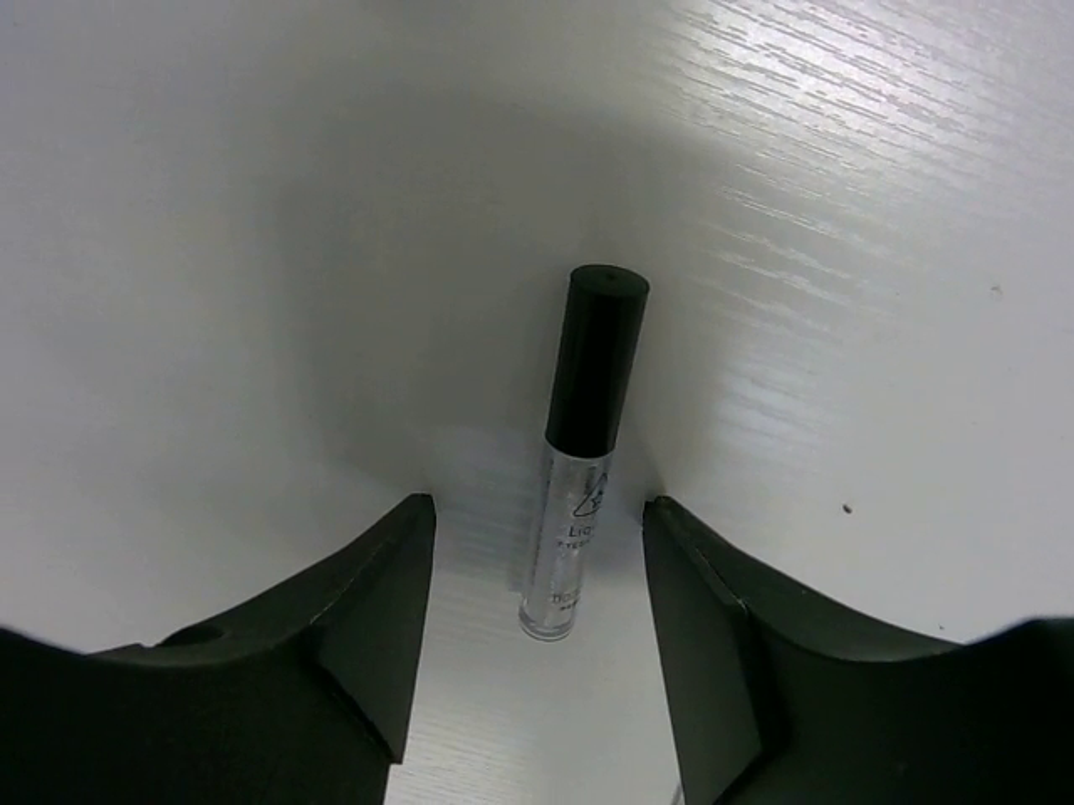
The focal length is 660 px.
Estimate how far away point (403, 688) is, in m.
0.115
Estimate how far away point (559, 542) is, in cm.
14.1
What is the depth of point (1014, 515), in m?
0.144
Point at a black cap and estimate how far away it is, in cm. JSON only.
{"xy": [606, 297], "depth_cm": 11.0}
